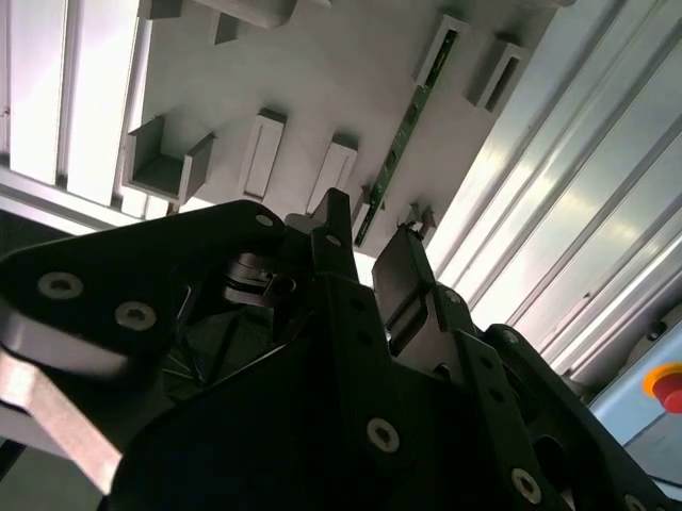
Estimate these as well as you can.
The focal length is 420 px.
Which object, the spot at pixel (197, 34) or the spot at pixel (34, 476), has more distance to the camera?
The spot at pixel (34, 476).
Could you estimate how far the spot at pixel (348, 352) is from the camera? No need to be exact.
Approximately 0.08 m.
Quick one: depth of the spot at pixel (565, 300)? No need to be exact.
Approximately 0.33 m.
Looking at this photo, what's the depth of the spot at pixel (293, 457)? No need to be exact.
Approximately 0.06 m.
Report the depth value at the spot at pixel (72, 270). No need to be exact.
Approximately 0.07 m.
